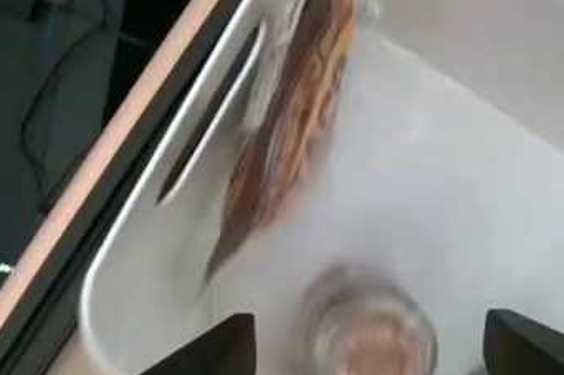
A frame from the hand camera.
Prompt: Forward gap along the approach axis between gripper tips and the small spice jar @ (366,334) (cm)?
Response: Approximately 3.4 centimeters.

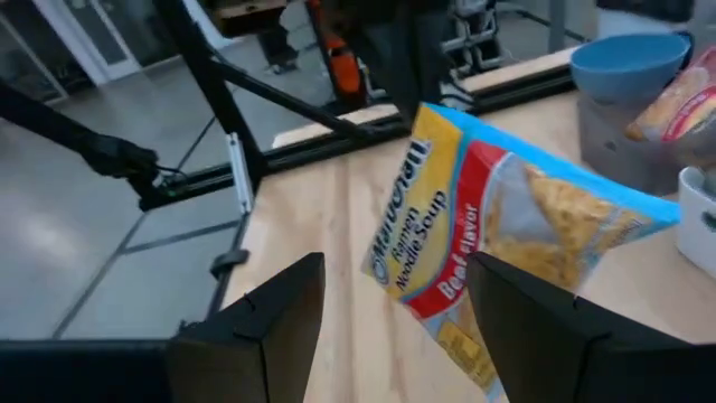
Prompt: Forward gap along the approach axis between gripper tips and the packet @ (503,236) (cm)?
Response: Approximately 4.1 centimeters.

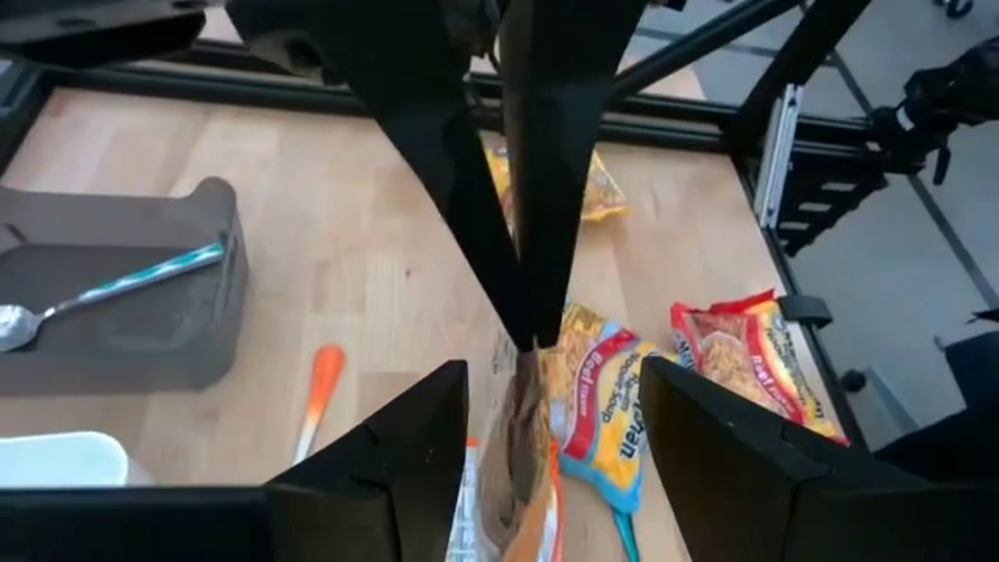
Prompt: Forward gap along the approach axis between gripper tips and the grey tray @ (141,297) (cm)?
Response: Approximately 25.9 centimeters.

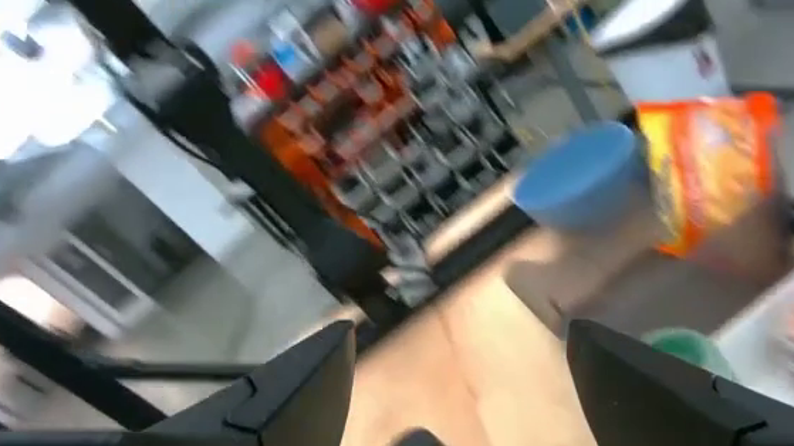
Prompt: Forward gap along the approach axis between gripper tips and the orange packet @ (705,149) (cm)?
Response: Approximately 24.6 centimeters.

